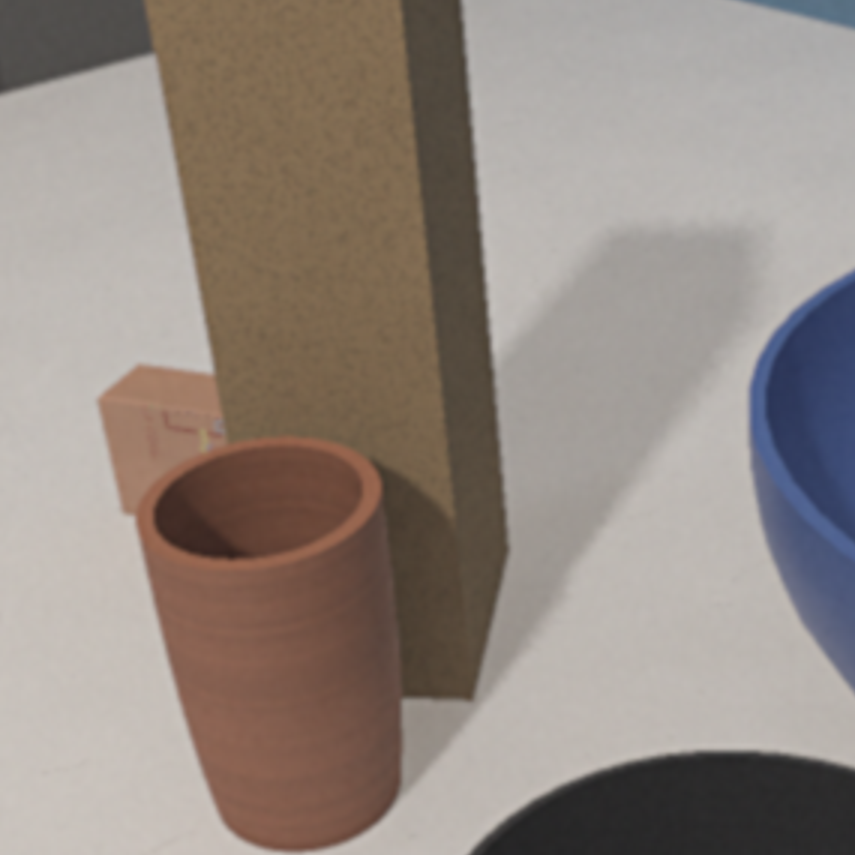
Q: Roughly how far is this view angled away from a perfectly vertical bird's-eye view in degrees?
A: 61°
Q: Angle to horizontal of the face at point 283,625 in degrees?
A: 89°
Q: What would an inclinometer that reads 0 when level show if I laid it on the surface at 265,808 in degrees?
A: 84°
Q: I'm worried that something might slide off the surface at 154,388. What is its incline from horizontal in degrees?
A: 1°
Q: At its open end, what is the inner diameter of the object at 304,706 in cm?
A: 4.0 centimetres
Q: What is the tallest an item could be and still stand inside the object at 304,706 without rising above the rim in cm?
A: 6.2 centimetres
